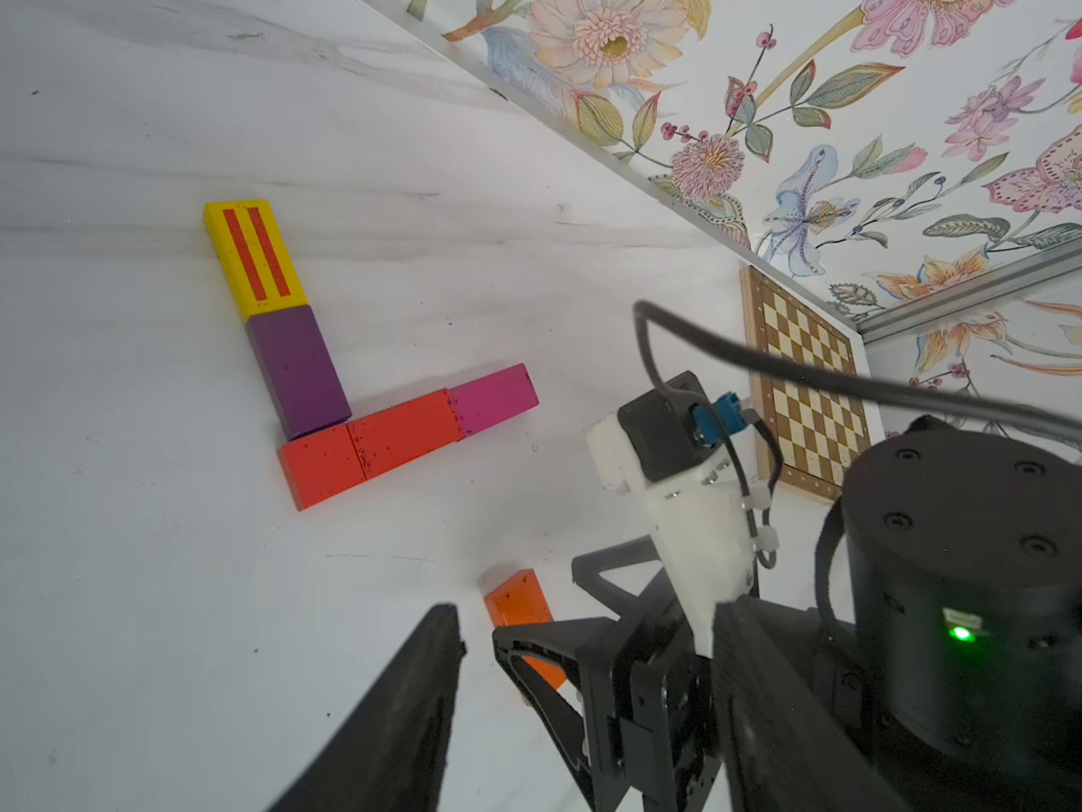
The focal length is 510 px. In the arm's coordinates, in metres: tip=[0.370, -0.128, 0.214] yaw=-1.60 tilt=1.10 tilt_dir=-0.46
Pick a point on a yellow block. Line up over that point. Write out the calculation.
Yellow block: pixel (244, 230)
Spot straight below the gripper: (310, 631)
Gap right in the picture ≈ -0.073 m
Gap up in the picture ≈ 0.168 m
Picture right, in the arm's axes = (cos(yaw), sin(yaw)) = (cos(-1.60), sin(-1.60)) = (-0.029, -1.000)
Picture up, in the arm's axes = (-sin(yaw), cos(yaw)) = (1.000, -0.029)
Move = gap right × picture right + gap up × picture up = -0.073 × (-0.029, -1.000) + 0.168 × (1.000, -0.029) = (0.170, 0.068) m
Goal = tip + move = (0.370, -0.128) + (0.170, 0.068) = (0.540, -0.060) m
Distance to move = √(0.170² + 0.068²) = 0.183 m
Already lined up (within 0.02 m)? 0.183 ≥ 0.02, so no
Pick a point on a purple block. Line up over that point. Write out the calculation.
Purple block: pixel (285, 334)
Spot straight below the gripper: (310, 631)
Gap right in the picture ≈ -0.044 m
Gap up in the picture ≈ 0.123 m
Picture right, in the arm's axes = (cos(yaw), sin(yaw)) = (cos(-1.60), sin(-1.60)) = (-0.029, -1.000)
Picture up, in the arm's axes = (-sin(yaw), cos(yaw)) = (1.000, -0.029)
Move = gap right × picture right + gap up × picture up = -0.044 × (-0.029, -1.000) + 0.123 × (1.000, -0.029) = (0.124, 0.040) m
Goal = tip + move = (0.370, -0.128) + (0.124, 0.040) = (0.494, -0.088) m
Distance to move = √(0.124² + 0.040²) = 0.130 m
Already lined up (within 0.02 m)? 0.130 ≥ 0.02, so no
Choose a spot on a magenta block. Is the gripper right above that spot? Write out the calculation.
Magenta block: pixel (486, 401)
Spot straight below the gripper: (310, 631)
Gap right in the picture ≈ 0.069 m
Gap up in the picture ≈ 0.117 m
Picture right, in the arm's axes = (cos(yaw), sin(yaw)) = (cos(-1.60), sin(-1.60)) = (-0.029, -1.000)
Picture up, in the arm's axes = (-sin(yaw), cos(yaw)) = (1.000, -0.029)
Move = gap right × picture right + gap up × picture up = 0.069 × (-0.029, -1.000) + 0.117 × (1.000, -0.029) = (0.115, -0.072) m
Goal = tip + move = (0.370, -0.128) + (0.115, -0.072) = (0.485, -0.200) m
Distance to move = √(0.115² + (-0.072)²) = 0.136 m
Lined up (within 0.02 m)? 0.136 ≥ 0.02, so no
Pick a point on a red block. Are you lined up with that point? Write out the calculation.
Red block: pixel (410, 429)
Spot straight below the gripper: (310, 631)
Gap right in the picture ≈ 0.025 m
Gap up in the picture ≈ 0.092 m
Picture right, in the arm's axes = (cos(yaw), sin(yaw)) = (cos(-1.60), sin(-1.60)) = (-0.029, -1.000)
Picture up, in the arm's axes = (-sin(yaw), cos(yaw)) = (1.000, -0.029)
Move = gap right × picture right + gap up × picture up = 0.025 × (-0.029, -1.000) + 0.092 × (1.000, -0.029) = (0.091, -0.028) m
Goal = tip + move = (0.370, -0.128) + (0.091, -0.028) = (0.461, -0.156) m
Distance to move = √(0.091² + (-0.028)²) = 0.095 m
Lined up (within 0.02 m)? 0.095 ≥ 0.02, so no
